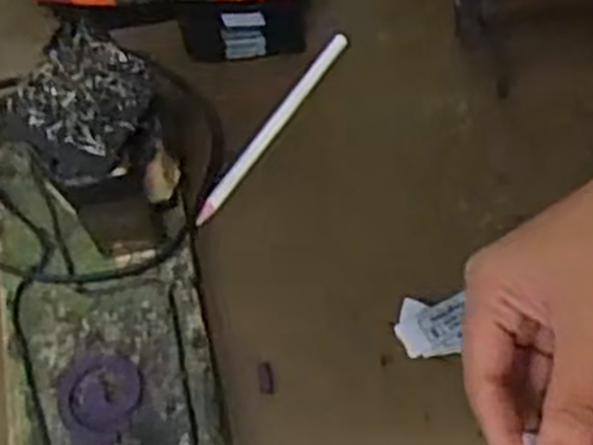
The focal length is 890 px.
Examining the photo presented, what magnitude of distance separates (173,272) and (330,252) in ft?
0.301

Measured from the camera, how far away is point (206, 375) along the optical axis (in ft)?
1.593

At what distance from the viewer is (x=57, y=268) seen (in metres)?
0.526

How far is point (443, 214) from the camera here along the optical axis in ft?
1.773

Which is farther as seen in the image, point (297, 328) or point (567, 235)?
point (297, 328)

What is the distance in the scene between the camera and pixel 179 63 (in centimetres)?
65.9

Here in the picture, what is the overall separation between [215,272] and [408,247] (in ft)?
0.379

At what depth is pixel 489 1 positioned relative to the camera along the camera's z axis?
599 mm

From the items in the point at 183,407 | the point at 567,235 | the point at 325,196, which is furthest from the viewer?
the point at 325,196

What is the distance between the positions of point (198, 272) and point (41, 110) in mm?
130

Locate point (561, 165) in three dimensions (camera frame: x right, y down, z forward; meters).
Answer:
(0.169, -0.037, 0.555)

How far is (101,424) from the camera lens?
18.67 inches

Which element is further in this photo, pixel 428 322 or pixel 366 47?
pixel 366 47

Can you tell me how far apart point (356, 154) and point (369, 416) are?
171 mm

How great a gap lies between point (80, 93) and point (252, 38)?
0.172m

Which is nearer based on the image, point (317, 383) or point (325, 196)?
point (317, 383)

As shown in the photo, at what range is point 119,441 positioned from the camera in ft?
1.535

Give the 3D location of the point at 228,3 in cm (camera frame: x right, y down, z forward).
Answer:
(-4.3, -14.2, 59.8)

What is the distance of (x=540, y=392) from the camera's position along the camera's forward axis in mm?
327

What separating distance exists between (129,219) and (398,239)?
0.156 metres

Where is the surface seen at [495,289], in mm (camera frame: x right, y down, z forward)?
(70, 23, 305)

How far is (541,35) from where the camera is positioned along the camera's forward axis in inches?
23.15

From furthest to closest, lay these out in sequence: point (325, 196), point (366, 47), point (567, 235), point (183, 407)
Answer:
point (366, 47) → point (325, 196) → point (183, 407) → point (567, 235)
